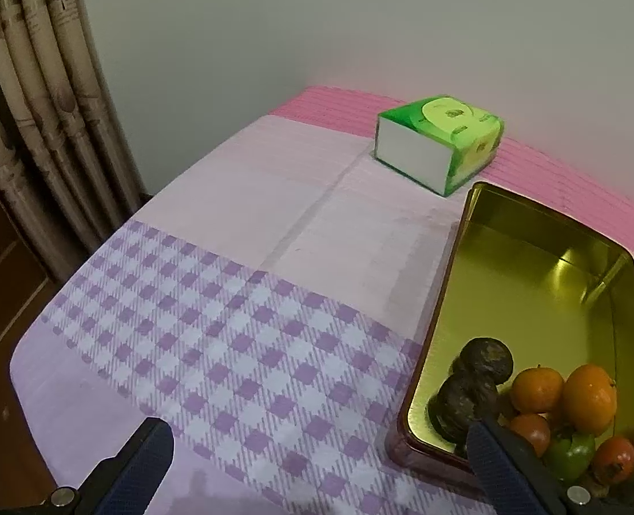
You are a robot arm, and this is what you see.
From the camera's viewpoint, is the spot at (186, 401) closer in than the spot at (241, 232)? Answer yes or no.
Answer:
Yes.
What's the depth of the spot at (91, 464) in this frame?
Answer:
169 mm.
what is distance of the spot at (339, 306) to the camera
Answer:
252 mm.
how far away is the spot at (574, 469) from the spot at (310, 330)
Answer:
200 mm.
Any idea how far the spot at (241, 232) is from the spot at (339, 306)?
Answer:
118 mm.
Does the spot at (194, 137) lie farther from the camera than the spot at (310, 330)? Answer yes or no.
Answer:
Yes.
